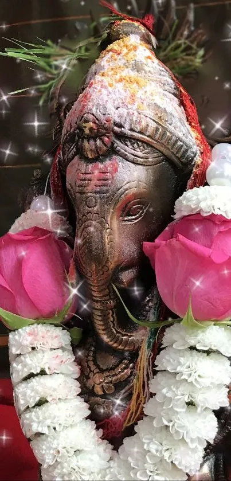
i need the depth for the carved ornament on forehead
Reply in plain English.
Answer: Seen from the camera, the carved ornament on forehead lies at a depth of 49.2 cm.
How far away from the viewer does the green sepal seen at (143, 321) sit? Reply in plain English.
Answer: The range from the camera to the green sepal seen at (143, 321) is 49.5 cm.
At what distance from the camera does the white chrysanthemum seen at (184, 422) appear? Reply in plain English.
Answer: The distance between the lens and the white chrysanthemum seen at (184, 422) is 45.6 cm.
